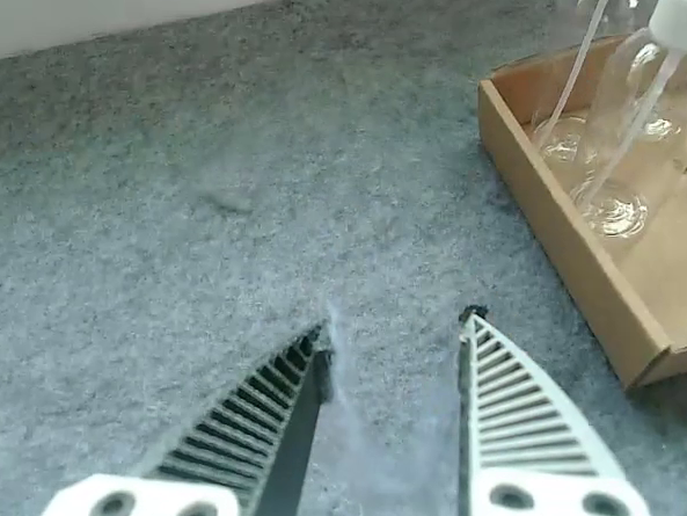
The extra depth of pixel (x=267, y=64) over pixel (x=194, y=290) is 9.6 cm.
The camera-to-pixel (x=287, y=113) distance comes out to 33.7 cm.
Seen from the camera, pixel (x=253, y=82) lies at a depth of 35.9 cm.
